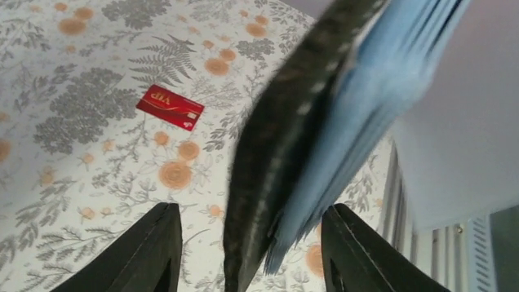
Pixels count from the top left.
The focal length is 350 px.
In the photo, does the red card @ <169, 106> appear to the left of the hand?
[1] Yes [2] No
1
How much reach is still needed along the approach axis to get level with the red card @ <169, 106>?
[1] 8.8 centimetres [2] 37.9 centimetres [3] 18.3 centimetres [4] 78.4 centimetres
2
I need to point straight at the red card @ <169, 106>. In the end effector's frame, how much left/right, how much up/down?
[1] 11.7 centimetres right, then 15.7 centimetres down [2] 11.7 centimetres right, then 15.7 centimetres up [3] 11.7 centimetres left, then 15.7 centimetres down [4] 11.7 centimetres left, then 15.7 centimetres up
3
